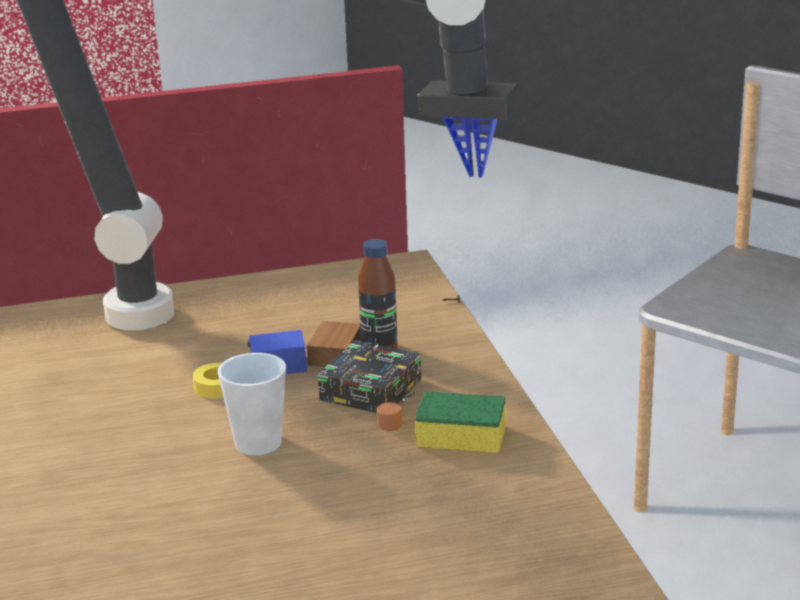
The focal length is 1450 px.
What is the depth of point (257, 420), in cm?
162.9
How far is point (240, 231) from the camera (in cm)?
224.9
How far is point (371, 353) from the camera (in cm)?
178.9
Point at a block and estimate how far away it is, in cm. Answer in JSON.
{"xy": [282, 348], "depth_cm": 180.9}
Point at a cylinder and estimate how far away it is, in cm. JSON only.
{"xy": [389, 416], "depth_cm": 168.4}
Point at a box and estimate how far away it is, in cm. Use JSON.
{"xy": [369, 376], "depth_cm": 173.6}
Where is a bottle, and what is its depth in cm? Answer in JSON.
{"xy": [377, 296], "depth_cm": 181.8}
